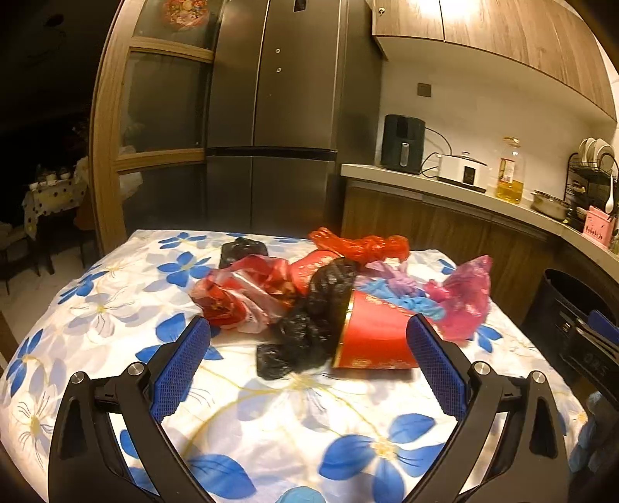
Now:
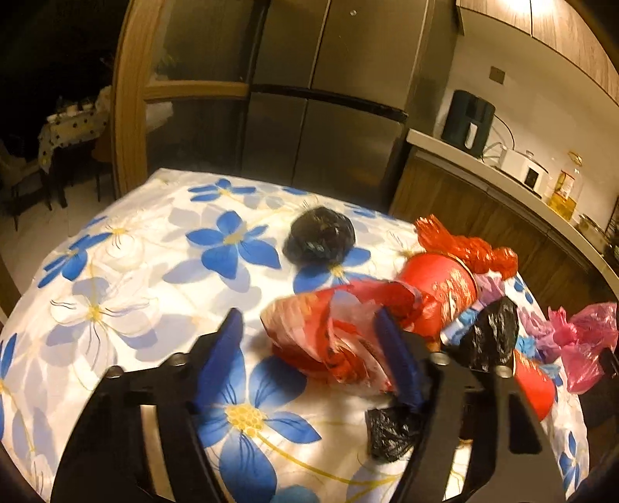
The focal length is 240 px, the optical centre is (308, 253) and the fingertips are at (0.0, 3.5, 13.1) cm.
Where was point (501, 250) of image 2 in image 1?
[388, 239]
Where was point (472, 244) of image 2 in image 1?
[365, 241]
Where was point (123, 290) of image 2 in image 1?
[119, 297]
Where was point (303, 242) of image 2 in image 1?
[225, 260]
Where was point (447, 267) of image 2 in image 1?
[319, 256]
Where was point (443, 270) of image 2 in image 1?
[315, 257]
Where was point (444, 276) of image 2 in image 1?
[313, 260]
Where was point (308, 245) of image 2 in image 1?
[227, 260]
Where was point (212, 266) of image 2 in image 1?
[173, 282]
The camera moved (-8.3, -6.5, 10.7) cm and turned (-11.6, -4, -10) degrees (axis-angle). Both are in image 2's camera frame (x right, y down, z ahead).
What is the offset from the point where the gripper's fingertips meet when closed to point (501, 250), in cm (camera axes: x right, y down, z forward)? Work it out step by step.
In image 1: (388, 239)
Lens distortion: too large to triangulate
Depth: about 23.2 cm
Right of the camera: about 24.6 cm
Down from the camera: about -0.3 cm
From the fingertips = (right, down, depth) - fingertips = (24.6, -0.3, 23.2) - (0.0, 3.5, 13.1) = (24.6, -3.8, 10.1) cm
Between the fingers? no
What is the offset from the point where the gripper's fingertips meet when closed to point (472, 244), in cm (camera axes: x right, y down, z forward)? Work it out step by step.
In image 1: (365, 241)
Lens distortion: too large to triangulate
Depth: about 25.7 cm
Right of the camera: about 21.3 cm
Down from the camera: about -1.2 cm
From the fingertips = (right, down, depth) - fingertips = (21.3, -1.2, 25.7) - (0.0, 3.5, 13.1) = (21.3, -4.7, 12.6) cm
Between the fingers? no
